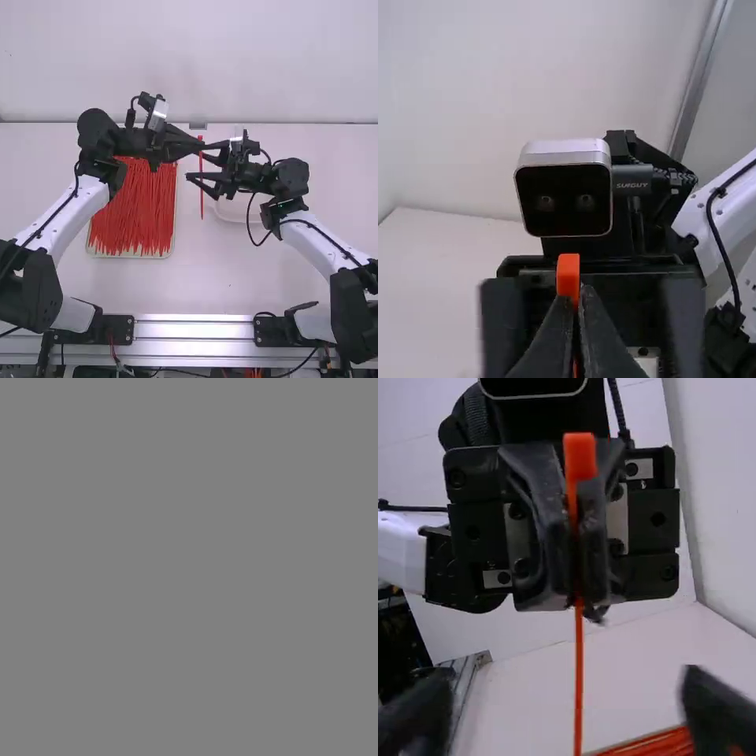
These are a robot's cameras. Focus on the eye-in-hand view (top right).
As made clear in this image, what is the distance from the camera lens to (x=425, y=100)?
0.82 metres

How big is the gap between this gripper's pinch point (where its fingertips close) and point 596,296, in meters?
0.01

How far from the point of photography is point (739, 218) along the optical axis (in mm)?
291

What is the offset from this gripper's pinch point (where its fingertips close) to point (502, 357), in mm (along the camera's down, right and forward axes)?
(31, -28, 26)

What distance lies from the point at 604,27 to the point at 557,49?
0.430 feet

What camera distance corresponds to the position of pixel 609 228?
0.502 feet

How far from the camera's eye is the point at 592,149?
14.0 cm

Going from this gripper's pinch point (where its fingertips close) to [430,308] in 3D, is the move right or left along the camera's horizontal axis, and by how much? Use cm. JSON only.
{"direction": "left", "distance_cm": 26.8}

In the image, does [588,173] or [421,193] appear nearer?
[588,173]

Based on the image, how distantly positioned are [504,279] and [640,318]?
0.240 feet

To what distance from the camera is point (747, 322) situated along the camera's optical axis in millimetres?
395

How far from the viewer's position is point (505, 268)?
0.17m

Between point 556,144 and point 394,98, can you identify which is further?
point 394,98

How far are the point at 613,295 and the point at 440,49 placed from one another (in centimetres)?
81.0

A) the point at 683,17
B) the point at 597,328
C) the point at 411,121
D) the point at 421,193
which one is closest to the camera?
the point at 597,328

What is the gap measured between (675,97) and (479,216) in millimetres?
677

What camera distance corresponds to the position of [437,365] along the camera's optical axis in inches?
19.36

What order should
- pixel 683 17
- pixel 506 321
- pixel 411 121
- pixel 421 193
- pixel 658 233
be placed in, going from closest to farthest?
1. pixel 506 321
2. pixel 658 233
3. pixel 683 17
4. pixel 411 121
5. pixel 421 193

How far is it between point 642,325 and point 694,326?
0.134 ft

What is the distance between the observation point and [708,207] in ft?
0.95

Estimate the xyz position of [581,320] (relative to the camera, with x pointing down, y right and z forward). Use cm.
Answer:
(3.0, 0.3, 7.0)

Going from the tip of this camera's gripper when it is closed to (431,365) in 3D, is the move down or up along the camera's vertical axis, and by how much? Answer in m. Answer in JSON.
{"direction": "down", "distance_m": 0.246}

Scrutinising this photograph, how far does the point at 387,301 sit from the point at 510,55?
0.62 meters

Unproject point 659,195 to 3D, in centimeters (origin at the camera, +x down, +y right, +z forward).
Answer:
(0.5, 6.9, 22.9)

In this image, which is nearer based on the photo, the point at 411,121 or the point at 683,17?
the point at 683,17

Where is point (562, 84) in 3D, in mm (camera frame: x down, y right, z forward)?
(-279, -11, 818)

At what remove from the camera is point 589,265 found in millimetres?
161
